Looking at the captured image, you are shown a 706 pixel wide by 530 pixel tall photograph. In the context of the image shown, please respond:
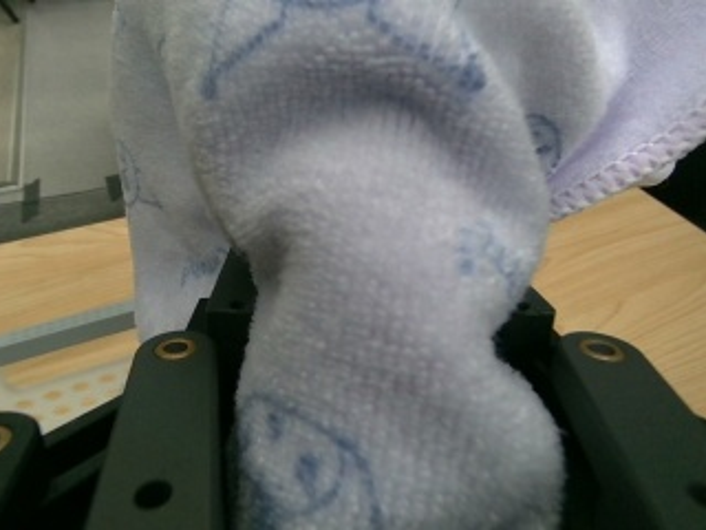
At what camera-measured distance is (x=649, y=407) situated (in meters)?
0.064

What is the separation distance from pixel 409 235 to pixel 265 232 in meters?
0.019

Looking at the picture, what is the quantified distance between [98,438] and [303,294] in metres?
0.040

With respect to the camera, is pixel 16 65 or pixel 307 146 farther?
pixel 16 65

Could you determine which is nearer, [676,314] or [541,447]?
[541,447]

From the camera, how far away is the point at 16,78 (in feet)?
6.534

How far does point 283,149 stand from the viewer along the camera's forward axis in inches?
2.49

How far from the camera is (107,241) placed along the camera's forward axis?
1.315ft

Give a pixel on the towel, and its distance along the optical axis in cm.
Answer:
(371, 255), 5.7 cm

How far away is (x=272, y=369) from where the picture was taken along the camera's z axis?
6.0 centimetres

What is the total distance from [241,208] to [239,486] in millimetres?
37

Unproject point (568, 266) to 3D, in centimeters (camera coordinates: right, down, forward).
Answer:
(18.6, 0.1, 43.5)

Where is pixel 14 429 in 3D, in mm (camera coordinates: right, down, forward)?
(-44, 21, 58)

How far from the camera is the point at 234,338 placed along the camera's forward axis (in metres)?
0.081

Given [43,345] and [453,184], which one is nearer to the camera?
[453,184]

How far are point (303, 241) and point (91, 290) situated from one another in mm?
363

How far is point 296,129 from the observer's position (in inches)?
2.47

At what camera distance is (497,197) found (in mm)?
64
